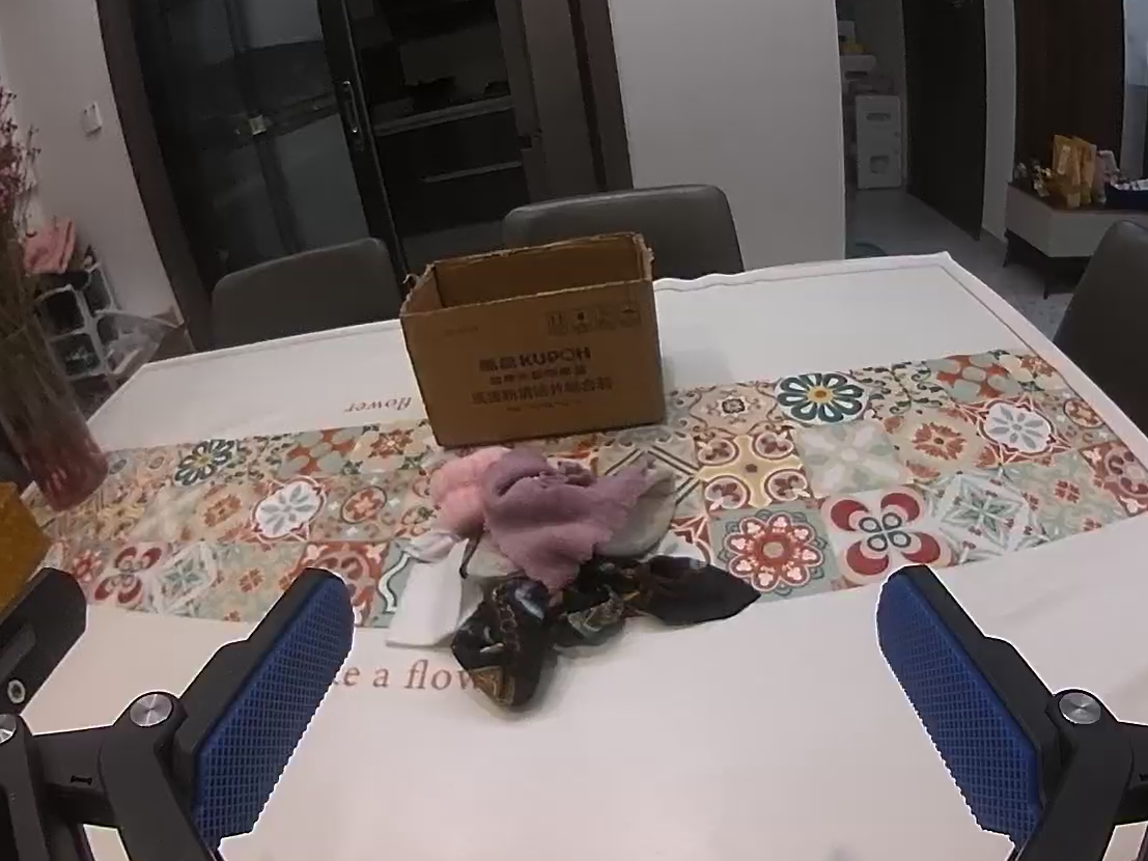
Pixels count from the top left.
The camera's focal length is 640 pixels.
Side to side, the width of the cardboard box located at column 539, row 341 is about 22.5 centimetres.
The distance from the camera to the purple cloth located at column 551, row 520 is 44.9 centimetres.
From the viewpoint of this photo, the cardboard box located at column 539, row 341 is 56.8 centimetres away.
